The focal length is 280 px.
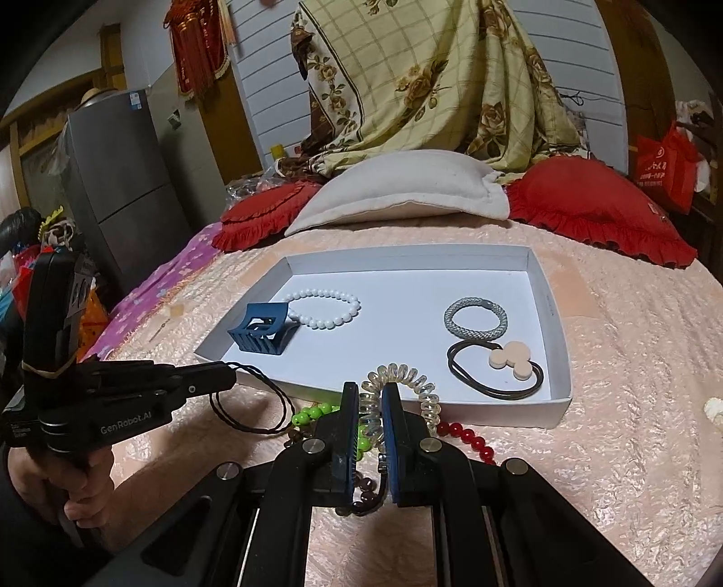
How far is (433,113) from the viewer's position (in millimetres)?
715

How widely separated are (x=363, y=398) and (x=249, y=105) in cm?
159.5

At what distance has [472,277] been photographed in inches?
11.92

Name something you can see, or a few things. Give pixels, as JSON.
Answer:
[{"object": "clear spiral hair tie", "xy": [407, 377]}, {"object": "cord", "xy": [271, 407]}, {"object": "grey woven ring", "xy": [470, 335]}]

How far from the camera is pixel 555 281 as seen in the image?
260 millimetres

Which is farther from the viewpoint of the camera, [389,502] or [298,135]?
[298,135]

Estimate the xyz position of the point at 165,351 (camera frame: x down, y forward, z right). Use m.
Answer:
(0.045, 0.332, -0.291)

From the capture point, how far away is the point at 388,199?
1.441 feet

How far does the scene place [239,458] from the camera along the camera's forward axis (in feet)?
0.611

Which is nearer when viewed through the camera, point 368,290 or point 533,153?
point 368,290

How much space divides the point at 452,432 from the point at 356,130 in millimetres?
1109

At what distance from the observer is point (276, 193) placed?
621mm

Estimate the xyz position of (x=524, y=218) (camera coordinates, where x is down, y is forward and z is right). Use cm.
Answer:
(-17.1, 38.7, 26.7)

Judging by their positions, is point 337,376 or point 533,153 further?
point 533,153

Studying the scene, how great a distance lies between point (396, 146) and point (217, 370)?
3.122ft

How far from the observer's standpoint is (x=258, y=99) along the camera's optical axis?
1010mm

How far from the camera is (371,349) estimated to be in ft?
0.821

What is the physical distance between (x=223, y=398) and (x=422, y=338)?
0.658ft
